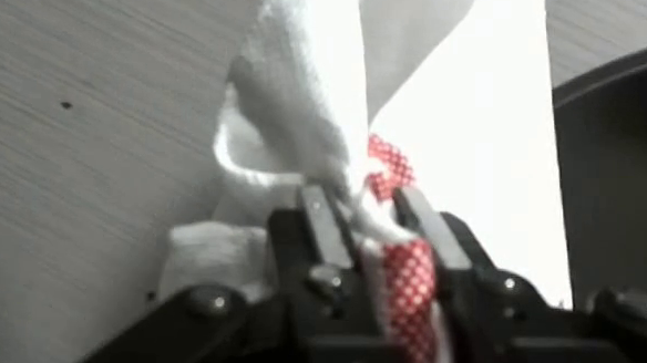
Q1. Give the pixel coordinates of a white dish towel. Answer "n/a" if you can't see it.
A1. (476,95)

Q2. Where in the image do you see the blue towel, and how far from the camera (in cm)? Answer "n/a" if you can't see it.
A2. n/a

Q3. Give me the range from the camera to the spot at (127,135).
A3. 37.6 cm

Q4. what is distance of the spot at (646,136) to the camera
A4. 35.2 cm

